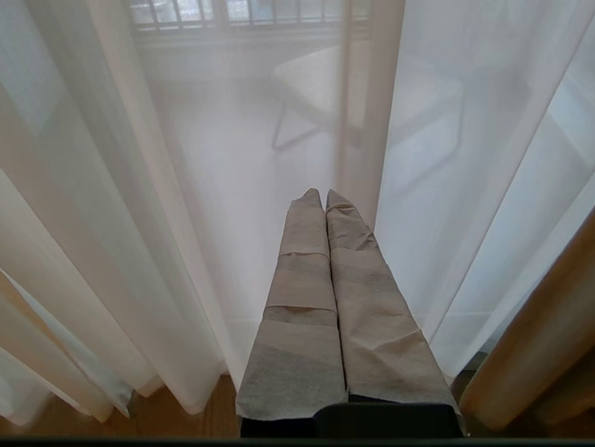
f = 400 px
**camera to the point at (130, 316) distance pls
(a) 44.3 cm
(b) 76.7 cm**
b

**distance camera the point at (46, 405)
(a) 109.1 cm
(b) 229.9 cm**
a

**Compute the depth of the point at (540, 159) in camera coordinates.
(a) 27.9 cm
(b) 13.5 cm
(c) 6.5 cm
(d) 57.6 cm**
d

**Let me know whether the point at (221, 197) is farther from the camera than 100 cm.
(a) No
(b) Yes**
a

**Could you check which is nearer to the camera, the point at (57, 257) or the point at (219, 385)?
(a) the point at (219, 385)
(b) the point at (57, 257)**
b

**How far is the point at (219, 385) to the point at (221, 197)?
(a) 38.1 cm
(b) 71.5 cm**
b

